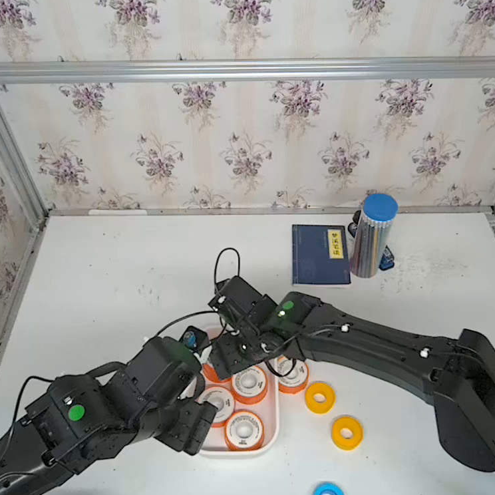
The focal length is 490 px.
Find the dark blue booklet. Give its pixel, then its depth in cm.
(319, 252), 114.0 cm
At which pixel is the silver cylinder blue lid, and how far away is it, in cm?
(372, 241), 100.9 cm
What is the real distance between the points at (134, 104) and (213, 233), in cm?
34.9
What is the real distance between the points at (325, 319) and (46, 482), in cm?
34.7
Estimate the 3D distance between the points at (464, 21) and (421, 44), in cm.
8.3
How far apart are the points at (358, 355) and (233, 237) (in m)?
0.68
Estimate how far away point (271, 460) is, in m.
0.84
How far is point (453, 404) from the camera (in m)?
0.47
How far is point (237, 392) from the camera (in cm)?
90.1
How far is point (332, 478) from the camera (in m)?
0.83
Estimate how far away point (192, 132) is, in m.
1.11
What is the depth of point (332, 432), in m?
0.87
